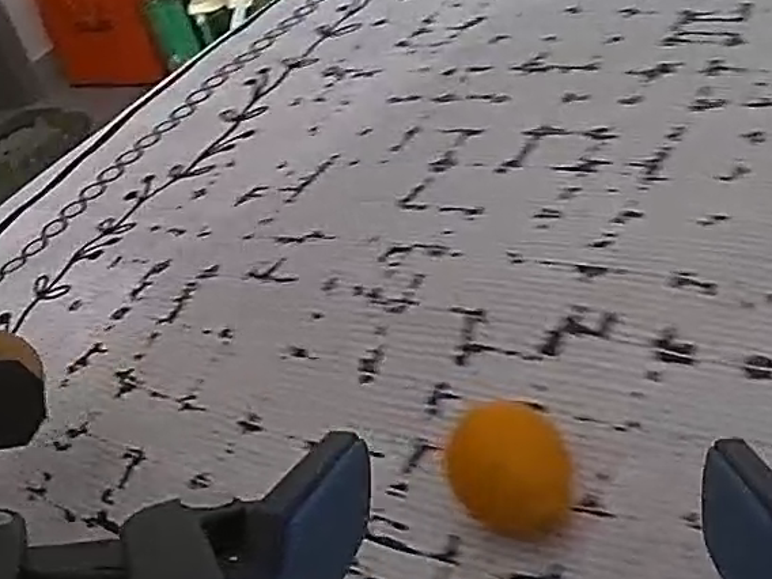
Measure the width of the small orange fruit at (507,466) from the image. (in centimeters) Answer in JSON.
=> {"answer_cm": 2.4}
